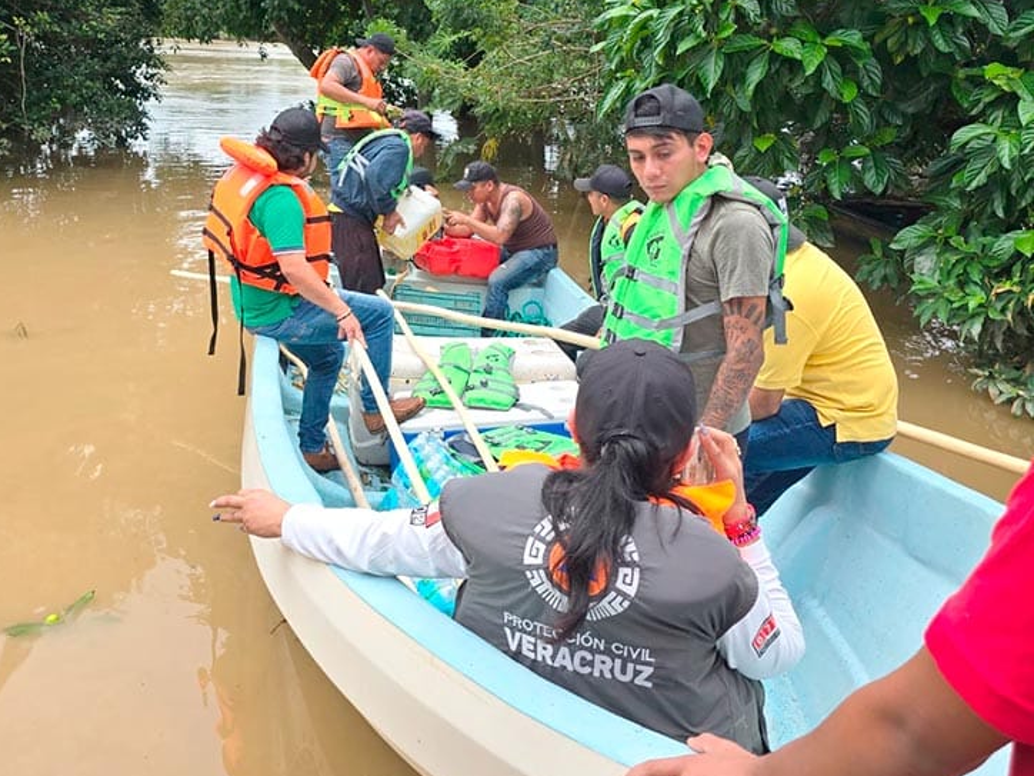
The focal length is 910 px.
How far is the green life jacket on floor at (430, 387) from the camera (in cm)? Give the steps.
Endpoints: (470, 345), (427, 407)
Real span ≈ 32.8 cm
Span in pixels = √((470 − 427)² + (407 − 345)²) = 75 px
Depth = focal length × real span ÷ span in pixels = 910 × 32.8 ÷ 75 = 398.0 cm
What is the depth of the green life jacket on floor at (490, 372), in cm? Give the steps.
Endpoints: (491, 342), (491, 410)
Real span ≈ 29.6 cm
Span in pixels = 410 − 342 = 68 px
Depth = focal length × real span ÷ span in pixels = 910 × 29.6 ÷ 68 = 396.1 cm
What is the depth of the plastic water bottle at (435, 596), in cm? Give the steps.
Endpoints: (413, 584), (458, 584)
Real span ≈ 12.9 cm
Span in pixels = 458 − 413 = 45 px
Depth = focal length × real span ÷ span in pixels = 910 × 12.9 ÷ 45 = 260.9 cm
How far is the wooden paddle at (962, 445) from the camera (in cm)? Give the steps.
Endpoints: (896, 427), (1027, 469)
Real span ≈ 41.4 cm
Span in pixels = √((1027 − 896)² + (469 − 427)²) = 138 px
Depth = focal length × real span ÷ span in pixels = 910 × 41.4 ÷ 138 = 273.0 cm
